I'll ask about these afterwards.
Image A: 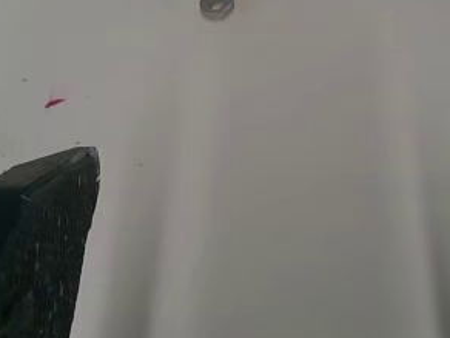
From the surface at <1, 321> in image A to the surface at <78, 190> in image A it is 1.2 inches.
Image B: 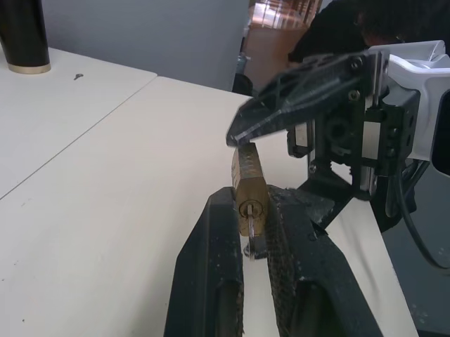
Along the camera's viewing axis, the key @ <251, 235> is 3.6 inches out.
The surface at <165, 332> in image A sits 6.9 inches from the camera.
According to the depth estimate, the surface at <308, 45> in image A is 8.1 inches from the camera.
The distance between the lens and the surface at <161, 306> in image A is 7.0 inches.
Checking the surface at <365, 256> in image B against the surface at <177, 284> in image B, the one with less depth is the surface at <177, 284> in image B.
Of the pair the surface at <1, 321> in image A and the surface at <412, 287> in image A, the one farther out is the surface at <412, 287> in image A.
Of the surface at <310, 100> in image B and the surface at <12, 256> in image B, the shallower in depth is the surface at <310, 100> in image B.
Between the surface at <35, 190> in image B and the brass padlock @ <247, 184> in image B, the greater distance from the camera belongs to the surface at <35, 190> in image B.
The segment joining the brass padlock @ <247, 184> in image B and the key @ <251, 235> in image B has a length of 0.7 inches.
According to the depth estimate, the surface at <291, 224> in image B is 2.8 inches from the camera.
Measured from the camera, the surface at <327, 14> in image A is 8.3 inches away.
